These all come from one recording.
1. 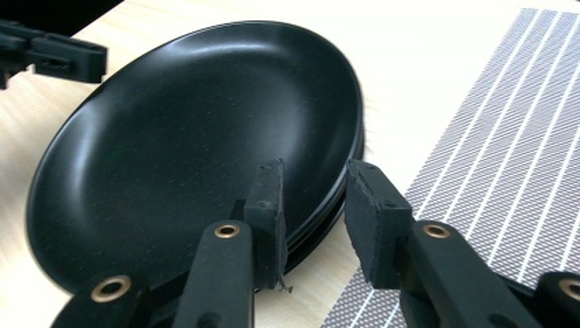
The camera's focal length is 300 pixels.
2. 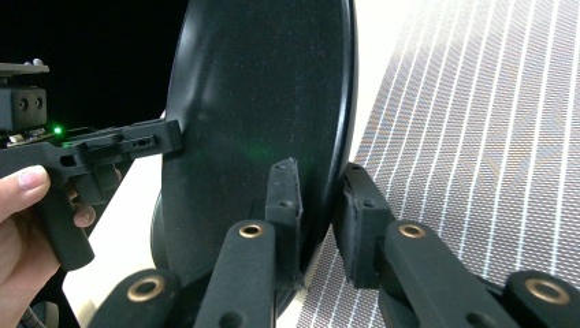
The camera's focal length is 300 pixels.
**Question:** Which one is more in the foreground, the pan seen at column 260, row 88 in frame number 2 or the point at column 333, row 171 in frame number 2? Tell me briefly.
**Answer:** The point at column 333, row 171 in frame number 2, I think.

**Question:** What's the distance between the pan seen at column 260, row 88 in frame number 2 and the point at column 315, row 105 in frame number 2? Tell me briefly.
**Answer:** It's about 7cm.

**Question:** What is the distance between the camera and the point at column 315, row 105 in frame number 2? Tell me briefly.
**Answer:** It's 11cm away.

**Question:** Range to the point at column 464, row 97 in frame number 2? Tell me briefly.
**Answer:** I'd say 21cm.

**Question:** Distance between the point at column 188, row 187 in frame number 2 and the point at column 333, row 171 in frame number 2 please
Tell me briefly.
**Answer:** Around 16cm.

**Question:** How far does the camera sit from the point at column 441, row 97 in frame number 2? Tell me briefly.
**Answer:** That's 22cm.

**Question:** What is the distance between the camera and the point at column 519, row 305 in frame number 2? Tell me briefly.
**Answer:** 5cm, roughly.

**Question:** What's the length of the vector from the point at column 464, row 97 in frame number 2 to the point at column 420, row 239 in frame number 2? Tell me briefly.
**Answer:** 18cm or so.

